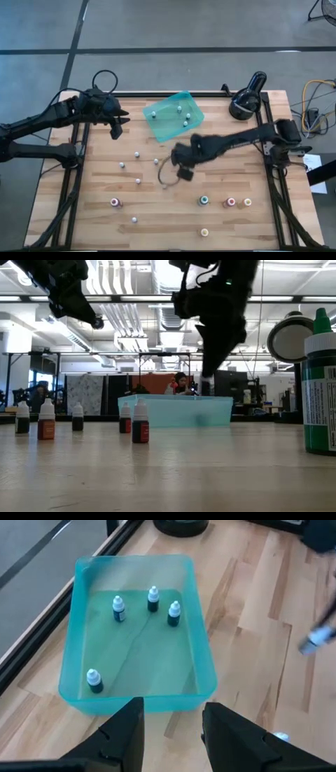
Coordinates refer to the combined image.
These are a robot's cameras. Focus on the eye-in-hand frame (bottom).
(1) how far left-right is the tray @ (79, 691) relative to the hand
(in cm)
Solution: left by 11.6
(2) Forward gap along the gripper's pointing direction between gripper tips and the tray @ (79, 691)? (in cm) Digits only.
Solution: 23.2
